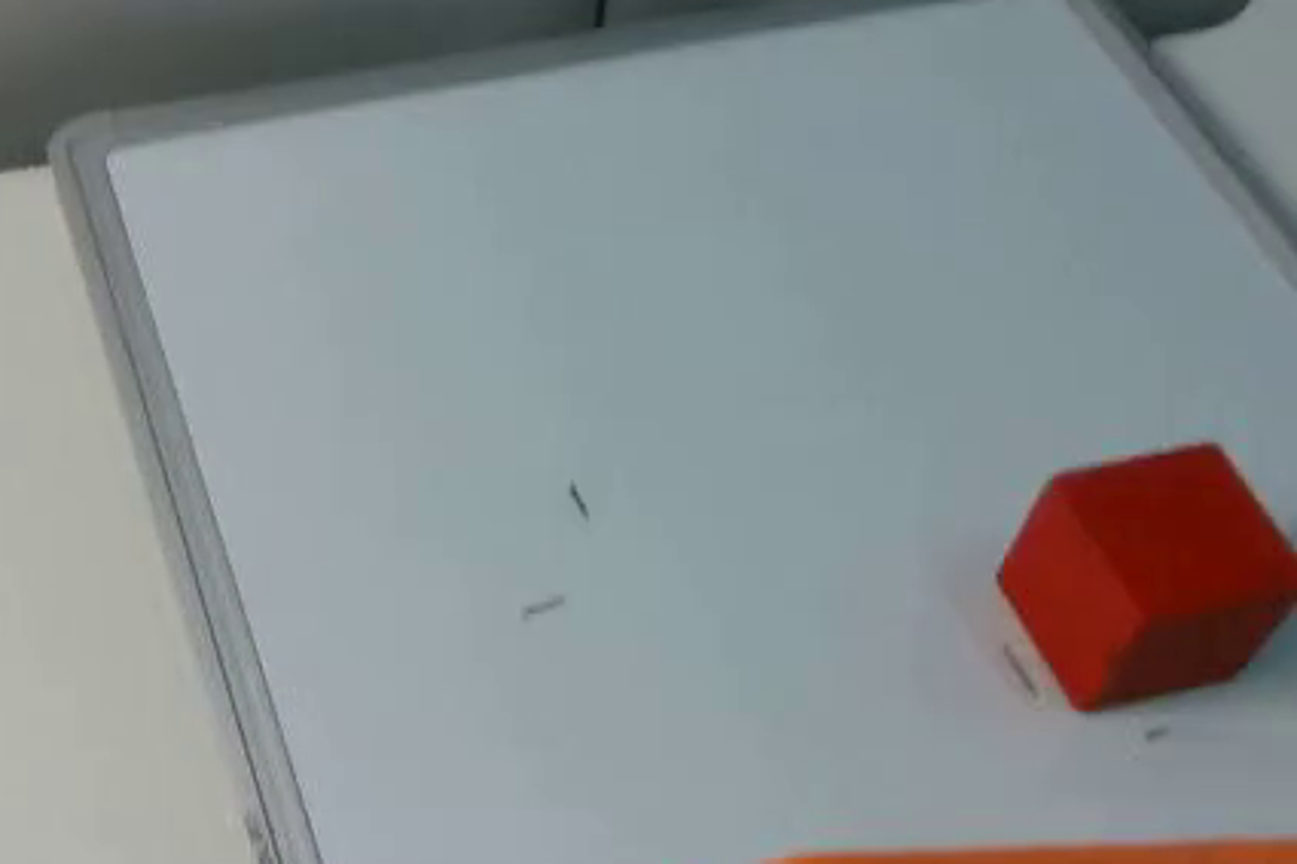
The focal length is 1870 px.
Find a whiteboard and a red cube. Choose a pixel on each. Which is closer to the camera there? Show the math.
Whiteboard: at (611, 398), depth ≈ 57.8 cm
Red cube: at (1155, 572), depth ≈ 48.0 cm
Depths: 48.0 < 57.8
Closer to the camera: red cube
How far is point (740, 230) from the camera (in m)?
0.625
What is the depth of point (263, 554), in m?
0.538
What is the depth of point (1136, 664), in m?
0.494
